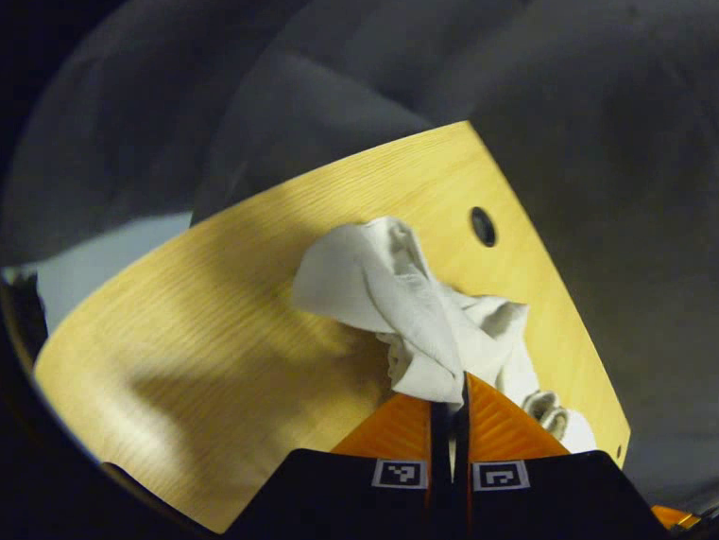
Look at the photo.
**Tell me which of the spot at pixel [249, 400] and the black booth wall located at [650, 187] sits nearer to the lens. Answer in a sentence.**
Of the spot at pixel [249, 400] and the black booth wall located at [650, 187], nearest the camera position is the spot at pixel [249, 400].

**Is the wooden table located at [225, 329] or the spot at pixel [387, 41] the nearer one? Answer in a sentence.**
Between the wooden table located at [225, 329] and the spot at pixel [387, 41], the one more in the foreground is the wooden table located at [225, 329].

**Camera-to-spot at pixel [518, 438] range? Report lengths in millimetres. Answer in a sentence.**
From where the picture was taken, the spot at pixel [518, 438] is about 77mm away.

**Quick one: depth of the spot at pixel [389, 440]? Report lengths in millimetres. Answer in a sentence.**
From the lens, the spot at pixel [389, 440] is about 88mm away.

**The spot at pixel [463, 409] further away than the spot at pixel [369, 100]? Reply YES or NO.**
NO

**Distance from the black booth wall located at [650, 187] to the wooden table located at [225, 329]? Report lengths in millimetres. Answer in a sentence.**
A straight line from the wooden table located at [225, 329] to the black booth wall located at [650, 187] would be 503mm long.

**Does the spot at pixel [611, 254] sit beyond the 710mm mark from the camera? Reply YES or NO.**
NO

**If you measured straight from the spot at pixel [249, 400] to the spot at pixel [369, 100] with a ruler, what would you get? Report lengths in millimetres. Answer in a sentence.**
Going straight from the spot at pixel [249, 400] to the spot at pixel [369, 100] covers 439mm.

